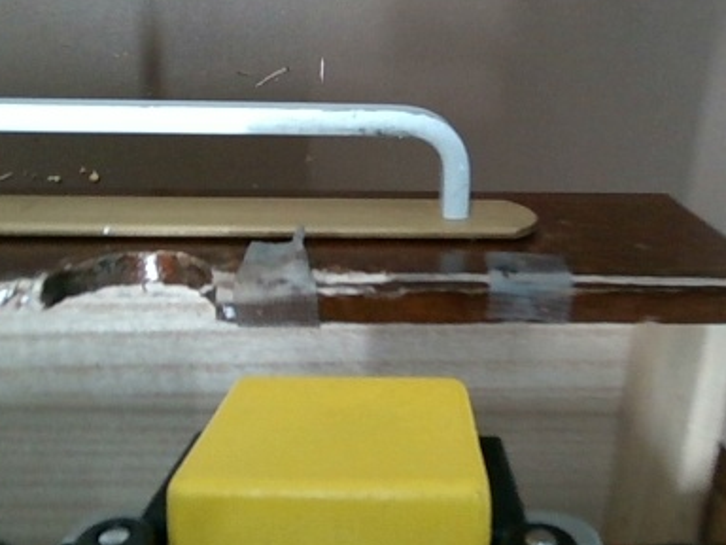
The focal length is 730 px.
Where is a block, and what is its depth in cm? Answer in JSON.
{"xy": [329, 504], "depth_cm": 11.7}
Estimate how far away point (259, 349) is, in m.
0.25
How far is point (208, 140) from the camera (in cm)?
35.6
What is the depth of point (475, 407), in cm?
26.7
